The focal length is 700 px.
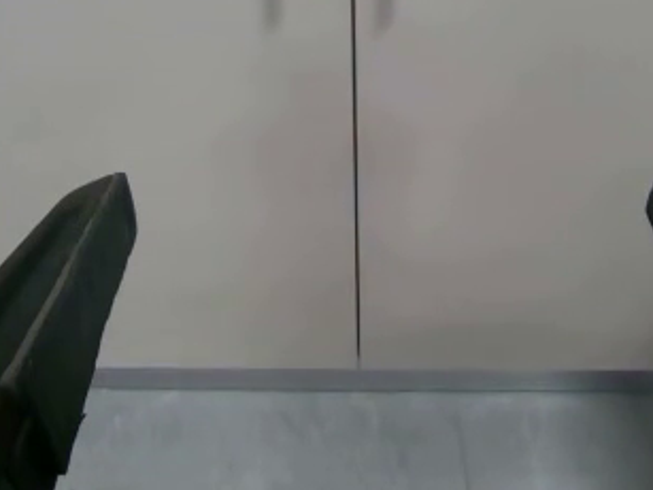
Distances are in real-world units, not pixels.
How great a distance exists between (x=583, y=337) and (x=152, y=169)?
494 millimetres

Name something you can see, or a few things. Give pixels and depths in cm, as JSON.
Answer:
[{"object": "cupboard doors", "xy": [560, 111], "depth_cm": 57.3}]

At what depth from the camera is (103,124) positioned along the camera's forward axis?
23.59 inches

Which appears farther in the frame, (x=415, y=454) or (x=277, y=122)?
(x=415, y=454)

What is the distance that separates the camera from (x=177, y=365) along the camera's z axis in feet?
2.68

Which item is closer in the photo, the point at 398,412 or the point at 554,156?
the point at 554,156

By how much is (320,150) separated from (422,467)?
17.66 inches

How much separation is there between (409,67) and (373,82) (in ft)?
0.10

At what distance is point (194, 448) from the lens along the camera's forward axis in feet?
2.92

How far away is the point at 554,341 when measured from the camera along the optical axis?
77.4 centimetres

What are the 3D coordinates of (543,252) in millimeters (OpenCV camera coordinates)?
(214, 7, 683)

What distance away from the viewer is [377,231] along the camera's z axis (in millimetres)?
674

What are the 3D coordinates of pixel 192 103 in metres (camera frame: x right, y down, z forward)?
(-0.112, -0.119, 0.583)

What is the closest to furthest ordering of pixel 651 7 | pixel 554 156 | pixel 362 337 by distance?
pixel 651 7 < pixel 554 156 < pixel 362 337

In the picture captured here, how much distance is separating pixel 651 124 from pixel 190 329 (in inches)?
20.03

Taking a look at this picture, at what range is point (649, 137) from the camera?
1.920 feet

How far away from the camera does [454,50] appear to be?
54.0 cm

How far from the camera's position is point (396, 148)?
0.61m
